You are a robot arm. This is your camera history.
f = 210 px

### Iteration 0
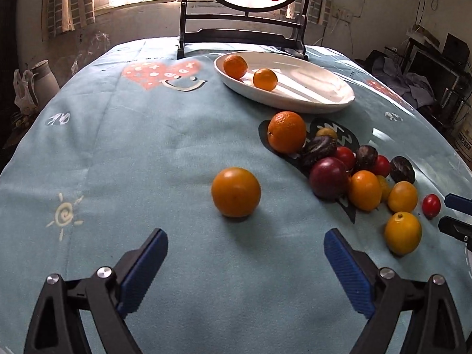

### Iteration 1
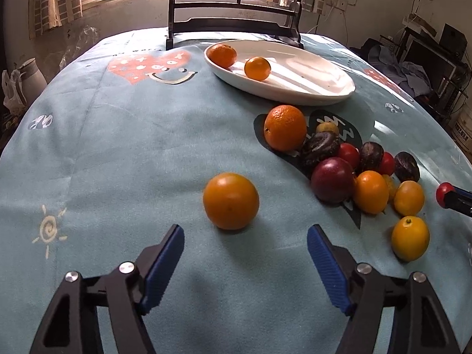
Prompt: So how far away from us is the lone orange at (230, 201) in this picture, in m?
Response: About 0.127 m from the camera.

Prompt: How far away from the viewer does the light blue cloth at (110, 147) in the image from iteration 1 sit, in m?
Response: Looks like 0.174 m.

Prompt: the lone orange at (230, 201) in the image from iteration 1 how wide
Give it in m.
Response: That'd be about 0.037 m.

